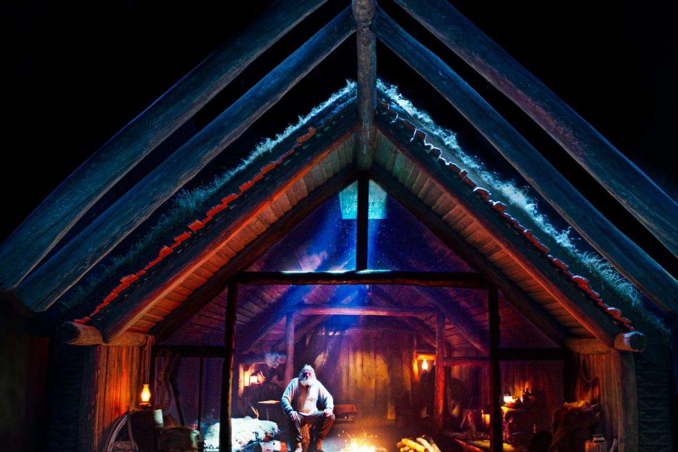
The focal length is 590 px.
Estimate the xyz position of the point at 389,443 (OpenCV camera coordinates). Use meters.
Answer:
(1.10, 4.76, 12.55)

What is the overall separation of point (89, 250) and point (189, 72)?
2.05 m

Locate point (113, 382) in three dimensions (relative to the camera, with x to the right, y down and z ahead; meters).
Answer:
(-2.79, 1.95, 7.44)

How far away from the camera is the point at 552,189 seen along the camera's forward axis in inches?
221

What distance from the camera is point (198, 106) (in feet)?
17.3

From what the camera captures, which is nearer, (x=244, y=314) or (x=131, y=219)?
(x=131, y=219)

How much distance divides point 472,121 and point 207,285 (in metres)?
4.94

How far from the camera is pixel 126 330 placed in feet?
24.7

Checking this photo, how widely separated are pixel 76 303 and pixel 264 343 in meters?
7.66

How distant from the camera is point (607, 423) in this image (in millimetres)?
6737

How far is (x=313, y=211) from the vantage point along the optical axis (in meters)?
9.80

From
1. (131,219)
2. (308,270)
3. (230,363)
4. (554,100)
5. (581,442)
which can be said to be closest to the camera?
(554,100)

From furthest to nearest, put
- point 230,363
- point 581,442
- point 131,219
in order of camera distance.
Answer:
1. point 230,363
2. point 581,442
3. point 131,219

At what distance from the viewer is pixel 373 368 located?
15.1m

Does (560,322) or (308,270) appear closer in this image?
(560,322)

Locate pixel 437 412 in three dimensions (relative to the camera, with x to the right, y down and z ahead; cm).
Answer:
(226, 428, 1306)

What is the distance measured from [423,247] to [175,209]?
4.80 m

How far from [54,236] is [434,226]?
520 cm

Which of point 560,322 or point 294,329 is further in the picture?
point 294,329

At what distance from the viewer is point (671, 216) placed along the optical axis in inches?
194

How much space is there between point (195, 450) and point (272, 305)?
5194 millimetres

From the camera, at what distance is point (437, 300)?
11.9m

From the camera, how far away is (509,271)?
8186mm
